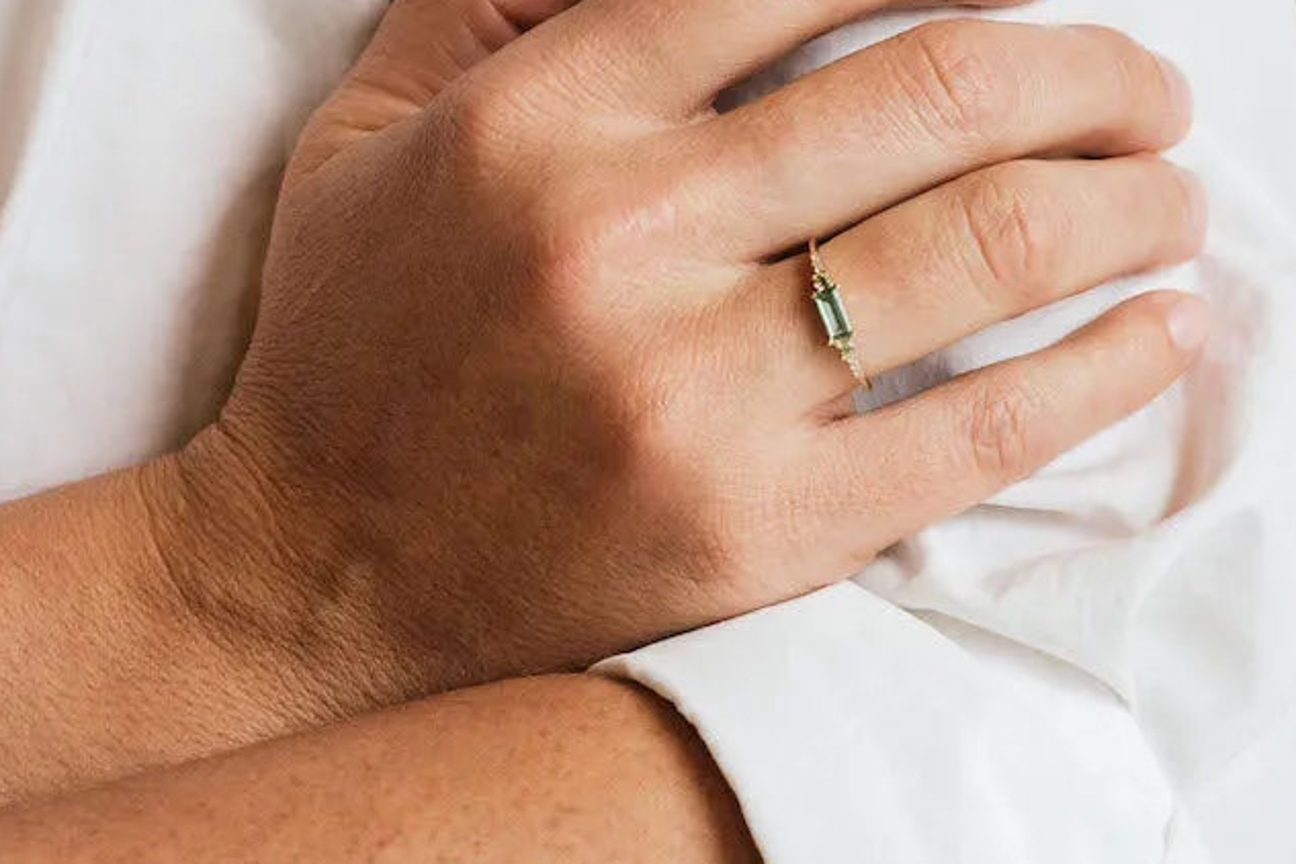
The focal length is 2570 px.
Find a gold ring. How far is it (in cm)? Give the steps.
Position in the image: (834, 316)
Edges: (809, 238), (860, 385)
Apparent span = sqrt((860 - 809)^2 + (385 - 238)^2) = 156 px
Real span ≈ 1.8 cm
Depth = focal length * real span / apparent span = 2570 * 1.8 / 156 = 29.7 cm
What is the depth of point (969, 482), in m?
0.301
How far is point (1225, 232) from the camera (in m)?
0.322
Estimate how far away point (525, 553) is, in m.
0.305
